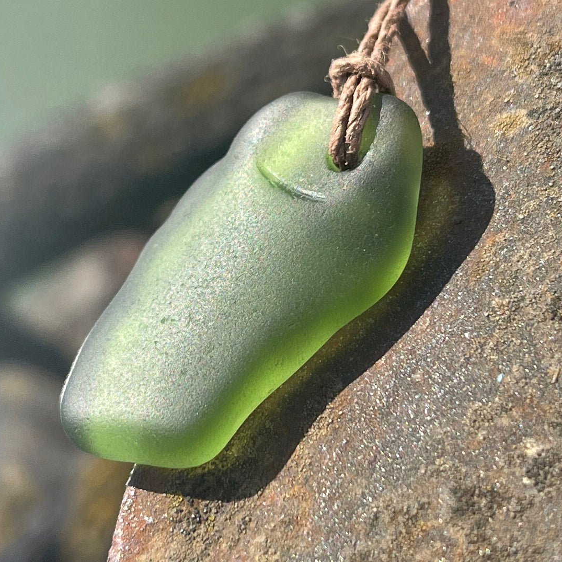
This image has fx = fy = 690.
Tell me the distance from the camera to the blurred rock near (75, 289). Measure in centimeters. 16.1
